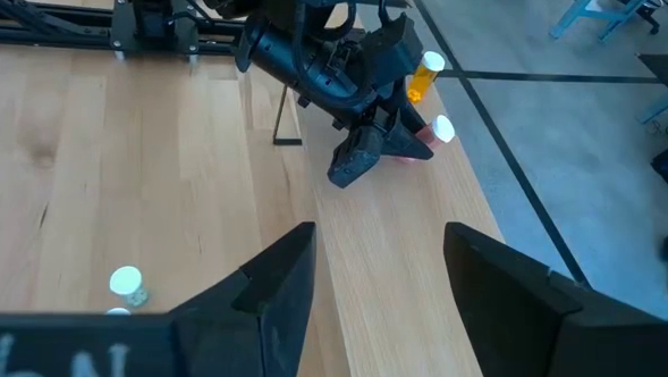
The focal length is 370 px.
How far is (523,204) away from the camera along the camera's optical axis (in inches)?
71.10

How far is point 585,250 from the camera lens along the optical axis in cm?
174.7

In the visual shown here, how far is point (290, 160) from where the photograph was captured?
555mm

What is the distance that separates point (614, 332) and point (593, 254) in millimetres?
2125

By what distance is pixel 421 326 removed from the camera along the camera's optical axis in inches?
12.25

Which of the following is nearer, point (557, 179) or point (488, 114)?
point (557, 179)

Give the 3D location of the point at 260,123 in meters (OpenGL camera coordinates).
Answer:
(-0.116, 0.104, -0.577)

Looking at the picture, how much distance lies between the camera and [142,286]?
0.370 meters

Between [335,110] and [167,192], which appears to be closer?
[335,110]

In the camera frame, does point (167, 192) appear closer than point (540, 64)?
Yes

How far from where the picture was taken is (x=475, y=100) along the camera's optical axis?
2183 mm

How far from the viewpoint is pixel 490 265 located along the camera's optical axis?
0.254 feet

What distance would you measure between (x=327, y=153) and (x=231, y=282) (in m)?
0.320

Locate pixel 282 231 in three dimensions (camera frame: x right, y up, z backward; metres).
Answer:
(-0.068, -0.056, -0.489)

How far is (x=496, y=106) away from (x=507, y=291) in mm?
2411

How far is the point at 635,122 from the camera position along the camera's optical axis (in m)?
2.538

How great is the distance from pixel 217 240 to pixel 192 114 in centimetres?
21.3

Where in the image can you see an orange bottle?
(421, 78)
